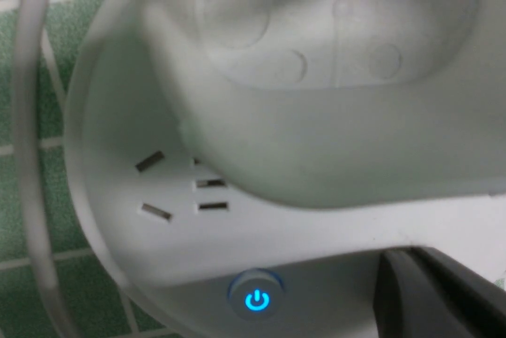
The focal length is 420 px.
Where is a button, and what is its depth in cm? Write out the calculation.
Position in the image: (255, 295)
Opposite edges: (229, 301), (282, 288)
Apparent size = sqrt((282 - 229)^2 + (301 - 288)^2) = 55 px
Actual size ≈ 1.5 cm
Depth = focal length * actual size / apparent size = 420 * 1.5 / 55 = 11.5 cm
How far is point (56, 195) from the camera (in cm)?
13.3
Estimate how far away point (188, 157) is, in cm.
10.0
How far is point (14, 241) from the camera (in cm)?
13.7
